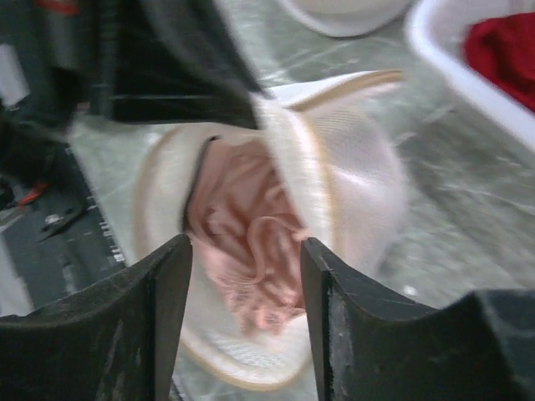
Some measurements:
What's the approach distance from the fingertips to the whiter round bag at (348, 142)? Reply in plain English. The whiter round bag at (348, 142) lies ahead of the gripper tips, along the gripper axis, by 85 millimetres.
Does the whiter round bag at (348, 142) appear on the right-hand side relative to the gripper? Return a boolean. True
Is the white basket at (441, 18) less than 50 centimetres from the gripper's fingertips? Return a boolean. True
